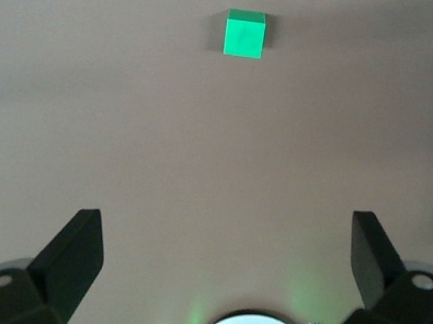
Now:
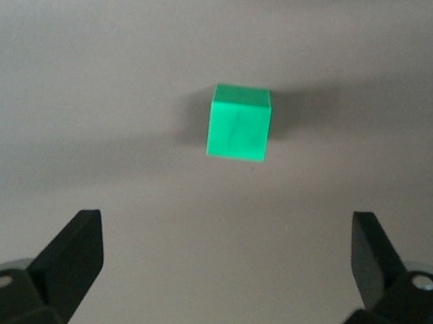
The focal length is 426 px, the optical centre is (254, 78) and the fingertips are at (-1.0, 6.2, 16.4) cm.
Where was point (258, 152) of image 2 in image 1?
[256, 52]
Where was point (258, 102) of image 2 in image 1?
[257, 20]
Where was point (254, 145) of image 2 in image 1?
[254, 48]
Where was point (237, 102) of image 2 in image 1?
[244, 19]
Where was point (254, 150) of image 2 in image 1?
[254, 51]
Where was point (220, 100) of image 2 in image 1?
[233, 18]
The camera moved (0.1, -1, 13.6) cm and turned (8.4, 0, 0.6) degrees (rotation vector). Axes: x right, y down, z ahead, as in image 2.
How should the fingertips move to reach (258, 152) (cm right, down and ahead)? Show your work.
Match in image 1: (256, 52)
Lens distortion: small
With the camera's turn undone = (256, 52) rotated by (-8.4, 0, -0.6) degrees = (256, 115)
Shift in y = 115 - 152 = -37 px
Pixels from centre = 115 - 78 = 37 px
Depth = (focal length * move down - pixels from centre * move ahead) / shift = (426 * (-1) - 37 * 13.6) / (-37) = (-426 - 503.2) / (-37) = -929.2 / (-37) = 25.1 cm
Right of the camera = (x - centre x) * depth / focal length = (258 - 254) * 25.1 / 426 = 0.2 cm
Down from the camera = (y - centre y) * depth / focal length = (152 - 78) * 25.1 / 426 = 4.4 cm
From the fingertips = (right, down, depth) - fingertips = (0.2, 4.4, 25.1) - (-1.0, 6.2, 16.4) = (1.2, -1.8, 8.7) cm
Between the fingers? no
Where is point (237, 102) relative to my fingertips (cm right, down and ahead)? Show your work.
Match in image 1: (244, 19)
Lens distortion: small
With the camera's turn undone = (244, 19) rotated by (-8.4, 0, -0.6) degrees = (244, 82)
Shift in y = 82 - 102 = -20 px
Pixels from centre = 82 - 78 = 4 px
Depth = (focal length * move down - pixels from centre * move ahead) / shift = (426 * (-1) - 4 * 13.6) / (-20) = (-426 - 54.4) / (-20) = -480.4 / (-20) = 24.0 cm
Right of the camera = (x - centre x) * depth / focal length = (237 - 254) * 24.0 / 426 = -1.0 cm
Down from the camera = (y - centre y) * depth / focal length = (102 - 78) * 24.0 / 426 = 1.4 cm
From the fingertips = (right, down, depth) - fingertips = (-1.0, 1.4, 24.0) - (-1.0, 6.2, 16.4) = (0.0, -4.8, 7.6) cm
Between the fingers? no
